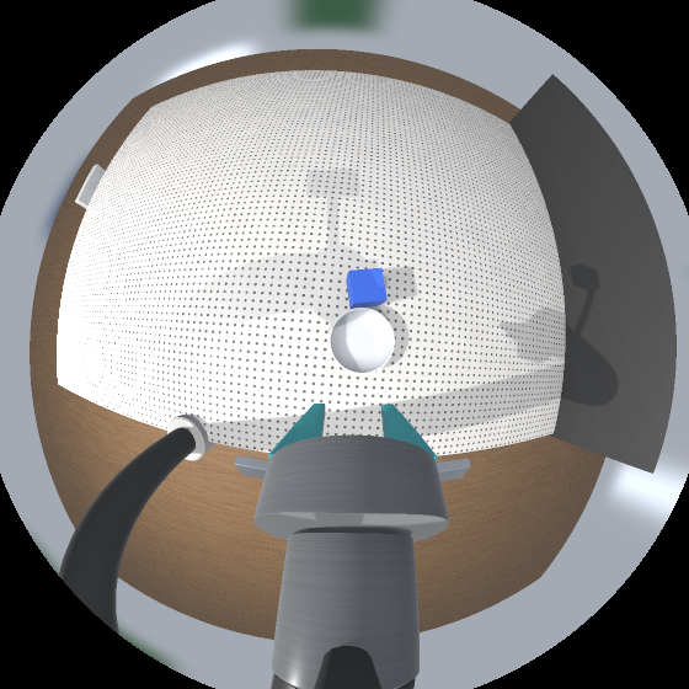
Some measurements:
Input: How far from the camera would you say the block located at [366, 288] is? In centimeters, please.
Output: about 32.4 centimeters
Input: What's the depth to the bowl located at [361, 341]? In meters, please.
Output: about 0.369 meters
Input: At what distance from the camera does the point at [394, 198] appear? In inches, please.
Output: about 15.0 inches
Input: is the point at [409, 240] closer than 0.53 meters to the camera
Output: yes
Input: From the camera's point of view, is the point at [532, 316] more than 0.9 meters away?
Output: no
